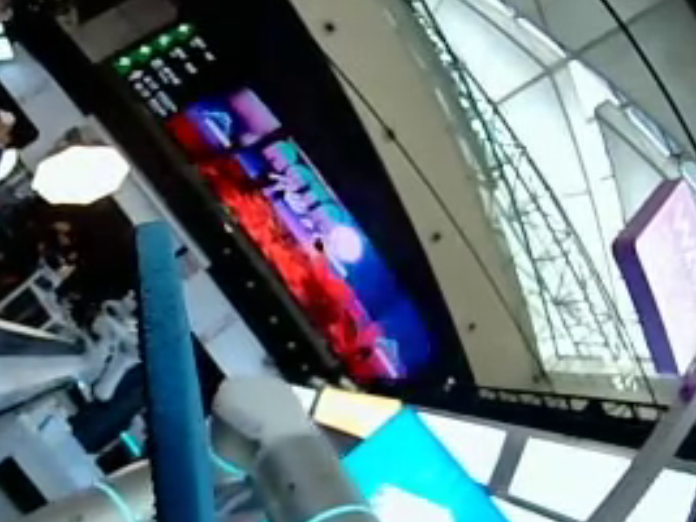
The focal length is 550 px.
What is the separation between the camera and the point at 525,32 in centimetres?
467.6

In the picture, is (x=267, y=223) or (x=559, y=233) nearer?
(x=559, y=233)

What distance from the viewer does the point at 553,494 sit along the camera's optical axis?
316.5 centimetres

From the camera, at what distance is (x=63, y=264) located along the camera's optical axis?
5.76m

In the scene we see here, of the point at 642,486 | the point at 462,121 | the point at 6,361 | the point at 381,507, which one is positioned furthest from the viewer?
the point at 462,121

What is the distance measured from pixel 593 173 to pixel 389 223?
2594 mm

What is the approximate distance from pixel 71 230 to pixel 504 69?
4.98m

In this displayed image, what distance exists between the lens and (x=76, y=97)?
598.7 centimetres

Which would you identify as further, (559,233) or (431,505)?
(559,233)

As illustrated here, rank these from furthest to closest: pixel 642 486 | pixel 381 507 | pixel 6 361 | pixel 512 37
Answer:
1. pixel 512 37
2. pixel 6 361
3. pixel 642 486
4. pixel 381 507

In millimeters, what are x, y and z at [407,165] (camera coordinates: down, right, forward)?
(-1056, 683, 6043)

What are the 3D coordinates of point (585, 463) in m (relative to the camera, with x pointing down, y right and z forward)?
(1.205, 1.631, 3.249)

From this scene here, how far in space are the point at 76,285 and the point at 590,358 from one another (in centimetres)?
574.3

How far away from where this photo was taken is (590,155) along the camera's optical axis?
15.550 feet

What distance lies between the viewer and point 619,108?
424.4 cm

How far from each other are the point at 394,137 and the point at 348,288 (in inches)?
75.23

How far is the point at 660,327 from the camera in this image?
77.07 inches

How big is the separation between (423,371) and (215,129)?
3879mm

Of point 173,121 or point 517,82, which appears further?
point 173,121

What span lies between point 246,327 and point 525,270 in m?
3.41

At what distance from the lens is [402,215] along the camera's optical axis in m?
6.41

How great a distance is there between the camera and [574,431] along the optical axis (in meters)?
4.66

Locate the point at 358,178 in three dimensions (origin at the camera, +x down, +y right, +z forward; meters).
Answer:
(-0.978, 0.147, 6.558)
